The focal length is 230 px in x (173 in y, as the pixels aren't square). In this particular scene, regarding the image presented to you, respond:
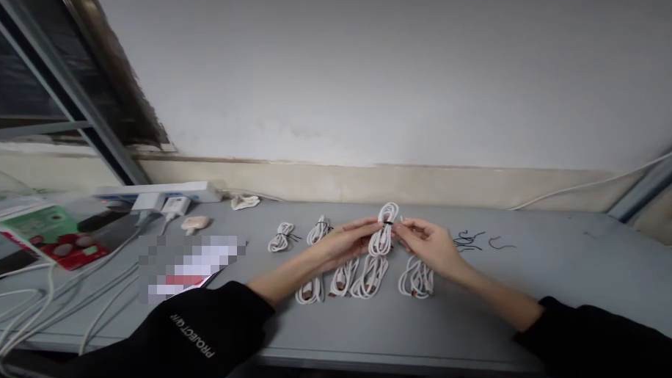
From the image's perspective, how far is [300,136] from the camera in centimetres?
50.5

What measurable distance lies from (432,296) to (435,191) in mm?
317

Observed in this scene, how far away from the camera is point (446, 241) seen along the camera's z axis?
0.921 feet

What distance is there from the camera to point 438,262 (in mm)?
269

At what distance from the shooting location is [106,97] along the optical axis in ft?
1.657

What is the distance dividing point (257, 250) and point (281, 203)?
0.190 metres

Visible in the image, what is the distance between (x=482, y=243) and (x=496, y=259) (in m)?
0.059

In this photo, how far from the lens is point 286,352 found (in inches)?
9.34

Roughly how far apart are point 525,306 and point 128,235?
630mm

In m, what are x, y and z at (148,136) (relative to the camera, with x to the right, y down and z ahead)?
(-0.407, -0.147, 0.553)

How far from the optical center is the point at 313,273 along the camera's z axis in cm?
29.3

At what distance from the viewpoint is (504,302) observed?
22.2 cm

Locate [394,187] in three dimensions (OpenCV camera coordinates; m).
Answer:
(0.137, -0.003, 0.532)

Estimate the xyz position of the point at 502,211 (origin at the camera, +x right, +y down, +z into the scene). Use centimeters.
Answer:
(40.3, 7.1, 52.6)

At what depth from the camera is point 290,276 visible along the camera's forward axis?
273 mm

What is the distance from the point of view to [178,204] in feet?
1.737
